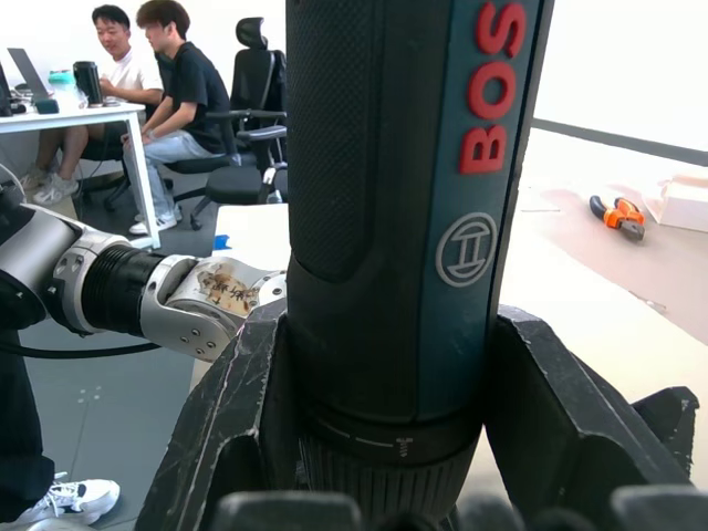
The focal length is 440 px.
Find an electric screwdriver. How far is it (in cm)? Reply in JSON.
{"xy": [412, 96], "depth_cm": 5.4}
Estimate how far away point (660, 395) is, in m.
0.093
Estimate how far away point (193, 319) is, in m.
0.247
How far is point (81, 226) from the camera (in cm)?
29.0
